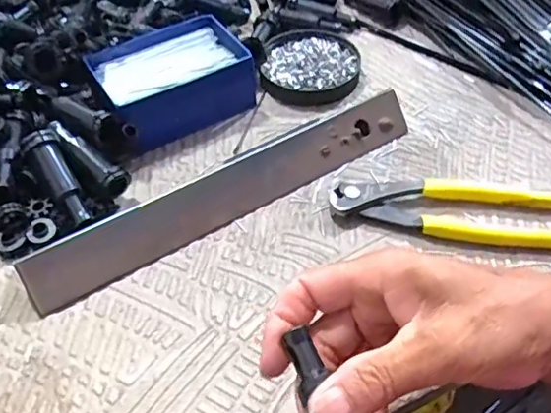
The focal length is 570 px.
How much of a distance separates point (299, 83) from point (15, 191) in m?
0.23

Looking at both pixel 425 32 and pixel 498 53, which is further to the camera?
pixel 425 32

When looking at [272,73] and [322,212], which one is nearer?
[322,212]

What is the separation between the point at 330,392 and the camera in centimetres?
21.5

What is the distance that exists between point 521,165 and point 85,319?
316mm

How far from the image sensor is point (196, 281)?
0.35 meters

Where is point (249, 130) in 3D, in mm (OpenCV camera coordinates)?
(-20, -60, 447)

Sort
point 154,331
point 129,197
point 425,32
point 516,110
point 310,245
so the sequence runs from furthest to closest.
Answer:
point 425,32
point 516,110
point 129,197
point 310,245
point 154,331

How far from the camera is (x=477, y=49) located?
0.48 meters

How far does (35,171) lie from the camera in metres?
0.38

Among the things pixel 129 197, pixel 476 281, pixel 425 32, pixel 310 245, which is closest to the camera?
pixel 476 281

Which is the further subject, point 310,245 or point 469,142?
point 469,142

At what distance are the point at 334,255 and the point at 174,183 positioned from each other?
0.428 feet

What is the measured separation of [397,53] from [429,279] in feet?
1.09

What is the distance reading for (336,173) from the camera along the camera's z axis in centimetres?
40.6

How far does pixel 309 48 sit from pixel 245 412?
1.002ft

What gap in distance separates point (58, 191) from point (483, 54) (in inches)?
14.00

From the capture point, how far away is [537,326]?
0.21 m

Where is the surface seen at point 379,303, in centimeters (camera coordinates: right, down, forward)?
(4.3, 4.0, 23.3)

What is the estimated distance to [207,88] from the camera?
0.45 meters

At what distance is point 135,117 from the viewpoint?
431mm

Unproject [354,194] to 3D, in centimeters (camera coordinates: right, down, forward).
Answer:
(5.3, -0.8, 37.5)

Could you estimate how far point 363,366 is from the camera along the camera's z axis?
21.6 cm
